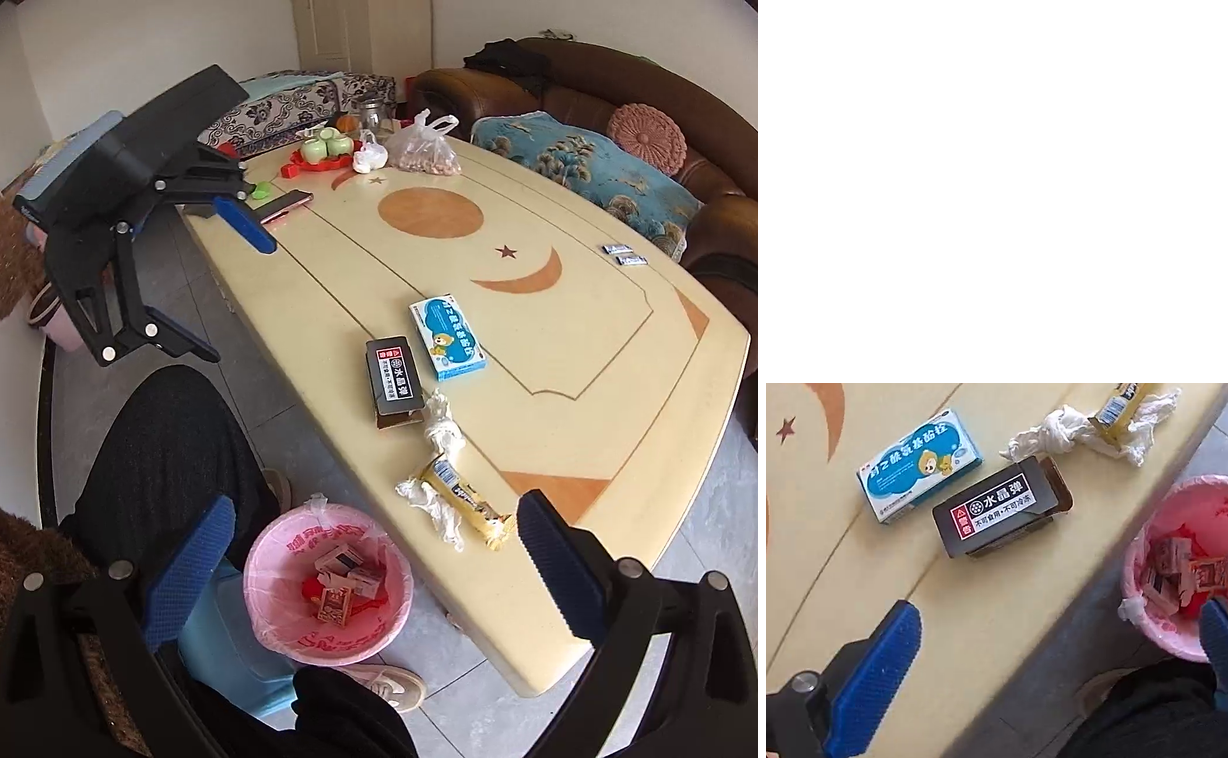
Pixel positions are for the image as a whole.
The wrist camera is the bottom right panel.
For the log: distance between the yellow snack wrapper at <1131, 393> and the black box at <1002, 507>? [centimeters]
14.3 centimeters
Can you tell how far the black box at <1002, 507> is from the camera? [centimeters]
30.2 centimeters
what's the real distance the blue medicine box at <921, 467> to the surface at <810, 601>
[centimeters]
20.0 centimeters
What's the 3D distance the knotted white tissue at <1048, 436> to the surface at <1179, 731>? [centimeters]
33.2 centimeters
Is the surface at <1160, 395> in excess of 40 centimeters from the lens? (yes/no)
No
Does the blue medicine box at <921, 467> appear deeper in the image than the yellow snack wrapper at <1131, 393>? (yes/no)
Yes
